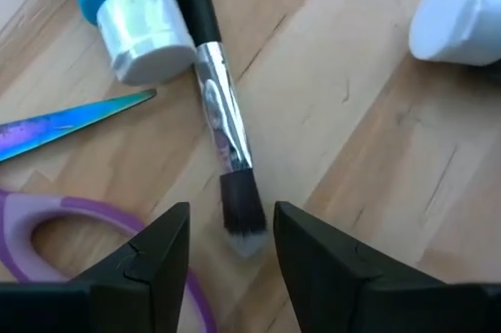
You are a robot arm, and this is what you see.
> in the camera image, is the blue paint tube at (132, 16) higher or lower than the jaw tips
higher
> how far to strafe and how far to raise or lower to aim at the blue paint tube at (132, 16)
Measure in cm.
left 3.1 cm and up 6.2 cm
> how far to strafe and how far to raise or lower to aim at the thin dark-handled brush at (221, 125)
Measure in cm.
left 0.4 cm and up 2.8 cm
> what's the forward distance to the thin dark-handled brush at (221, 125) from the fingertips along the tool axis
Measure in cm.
approx. 1.3 cm
